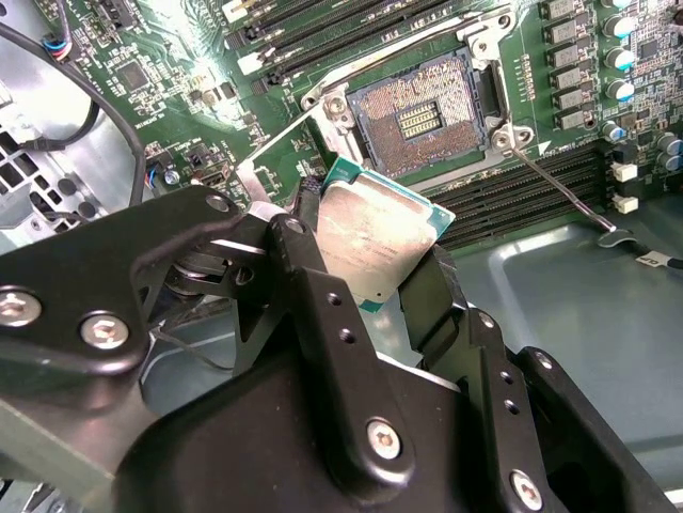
| pixel column 564, row 39 depth | 18.4 cm |
| nearer of pixel column 104, row 419 and pixel column 225, row 156 | Pixel column 104, row 419 |
| depth to pixel column 435, row 111 | 20.6 cm |
| distance from camera to pixel column 481, row 268 | 24.7 cm |
| d(pixel column 482, row 220, pixel column 225, row 156) | 14.8 cm |
| depth at pixel column 433, row 109 | 20.5 cm |
| pixel column 482, row 220 depth estimate | 24.3 cm |
| spatial distance pixel column 564, row 39 to pixel column 481, row 268 | 12.2 cm |
